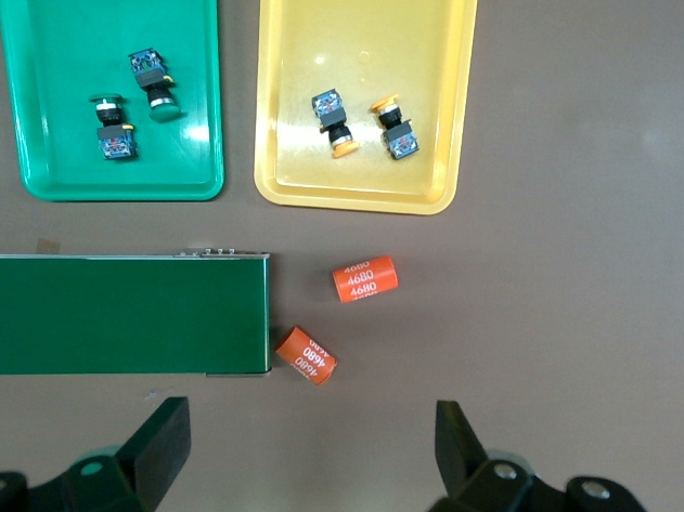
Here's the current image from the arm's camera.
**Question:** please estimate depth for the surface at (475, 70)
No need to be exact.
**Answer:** 56 centimetres

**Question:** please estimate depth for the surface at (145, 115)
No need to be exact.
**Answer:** 55 centimetres

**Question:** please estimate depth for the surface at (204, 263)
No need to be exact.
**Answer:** 51 centimetres

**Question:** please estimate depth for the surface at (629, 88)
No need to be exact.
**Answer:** 57 centimetres

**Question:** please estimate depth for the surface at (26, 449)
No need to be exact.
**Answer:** 62 centimetres

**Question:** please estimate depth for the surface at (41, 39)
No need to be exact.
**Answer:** 53 centimetres

